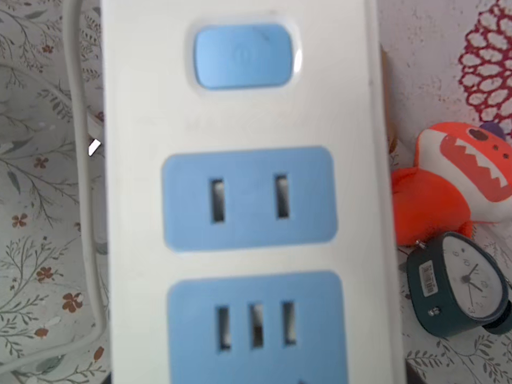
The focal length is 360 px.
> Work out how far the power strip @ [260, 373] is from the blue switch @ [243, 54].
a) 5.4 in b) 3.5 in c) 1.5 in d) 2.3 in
d) 2.3 in
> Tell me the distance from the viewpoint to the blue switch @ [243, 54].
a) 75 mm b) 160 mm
a) 75 mm
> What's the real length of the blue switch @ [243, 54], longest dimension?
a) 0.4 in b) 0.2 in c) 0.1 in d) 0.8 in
d) 0.8 in
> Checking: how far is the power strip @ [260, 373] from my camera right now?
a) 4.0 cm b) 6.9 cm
b) 6.9 cm
